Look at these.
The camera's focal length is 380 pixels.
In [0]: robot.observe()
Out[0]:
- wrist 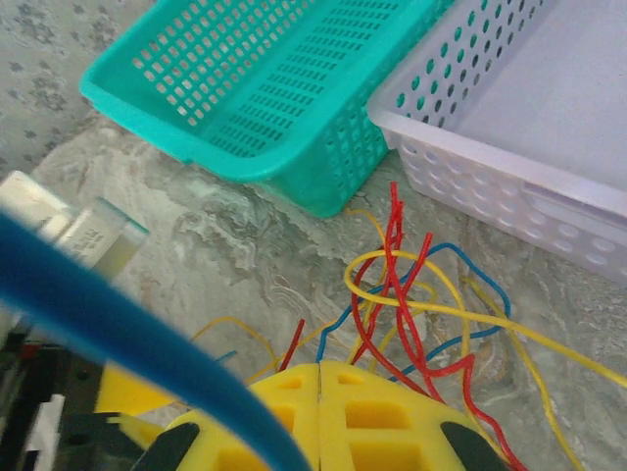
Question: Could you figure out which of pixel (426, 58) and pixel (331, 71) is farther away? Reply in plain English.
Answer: The more distant is pixel (331, 71).

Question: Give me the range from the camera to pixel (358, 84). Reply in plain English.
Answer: Roughly 18.2 cm from the viewpoint.

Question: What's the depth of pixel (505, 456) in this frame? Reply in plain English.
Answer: That's 17.7 cm.

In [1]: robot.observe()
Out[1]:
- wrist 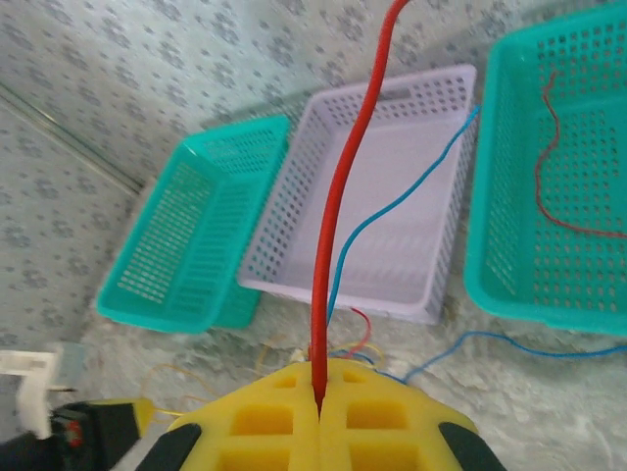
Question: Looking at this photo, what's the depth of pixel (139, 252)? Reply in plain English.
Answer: That's 63.0 cm.

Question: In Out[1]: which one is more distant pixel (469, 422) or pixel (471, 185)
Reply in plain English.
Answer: The farther one is pixel (471, 185).

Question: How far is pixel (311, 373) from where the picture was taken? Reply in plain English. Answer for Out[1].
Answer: About 8.3 cm.

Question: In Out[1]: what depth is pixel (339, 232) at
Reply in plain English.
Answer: It's about 55.7 cm away.

